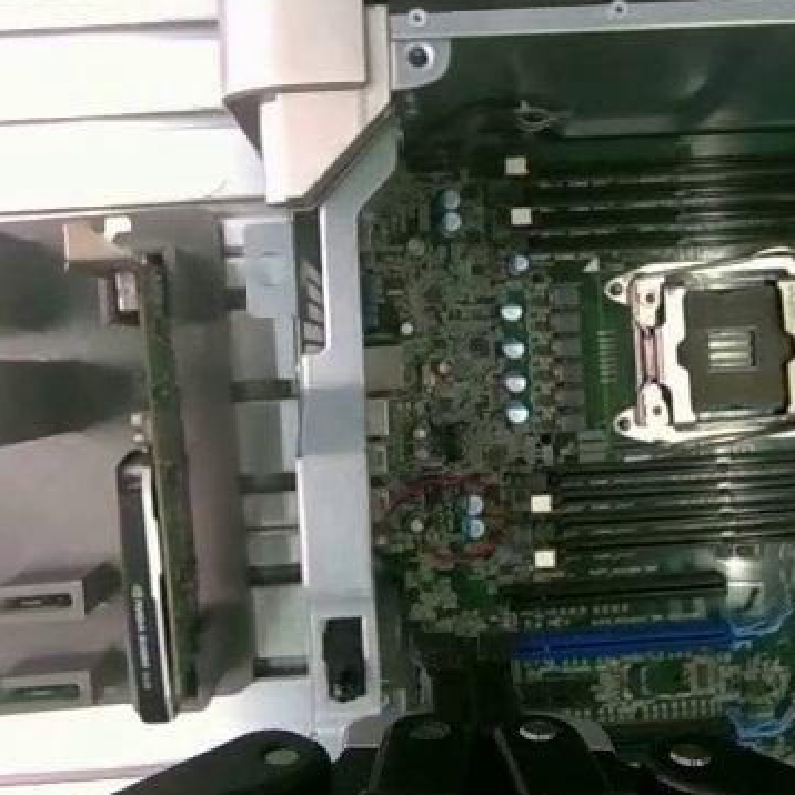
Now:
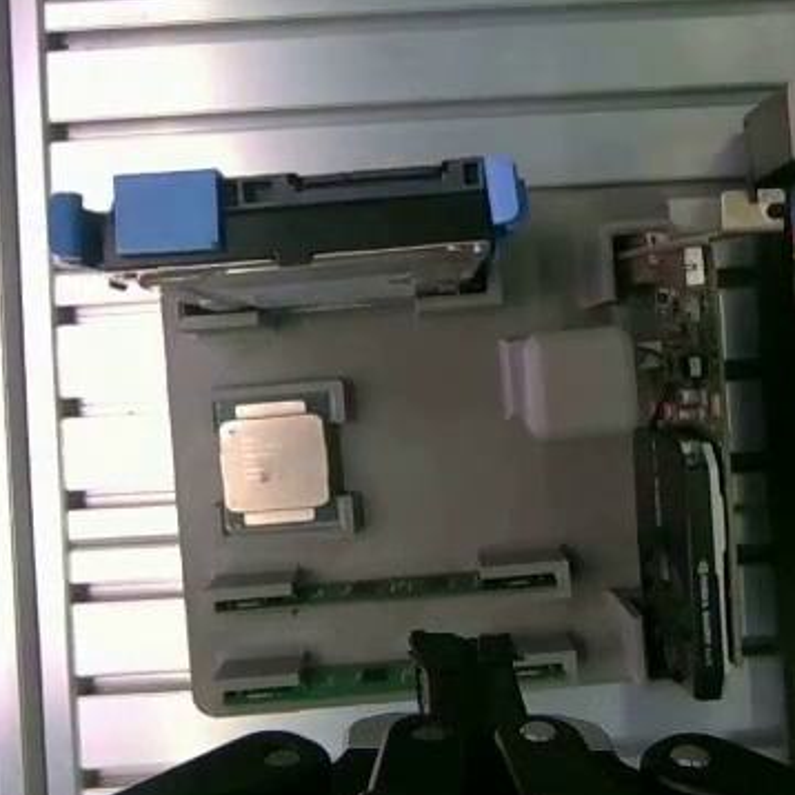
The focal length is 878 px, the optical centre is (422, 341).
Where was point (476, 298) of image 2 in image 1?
out of view
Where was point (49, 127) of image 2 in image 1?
out of view
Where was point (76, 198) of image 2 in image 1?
out of view
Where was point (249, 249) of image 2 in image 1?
out of view
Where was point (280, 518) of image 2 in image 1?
out of view
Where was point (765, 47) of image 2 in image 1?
hidden
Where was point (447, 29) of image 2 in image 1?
[3, 48]
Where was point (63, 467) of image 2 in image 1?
out of view
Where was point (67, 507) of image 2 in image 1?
out of view
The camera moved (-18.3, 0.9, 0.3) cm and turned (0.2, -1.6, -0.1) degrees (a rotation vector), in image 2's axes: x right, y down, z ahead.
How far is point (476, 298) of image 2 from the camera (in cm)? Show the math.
In image 1: out of view, so can't triangulate
Depth by eye ~ 33.3 cm
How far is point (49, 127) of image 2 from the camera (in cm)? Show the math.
In image 1: out of view, so can't triangulate
Depth by eye ~ 38.1 cm
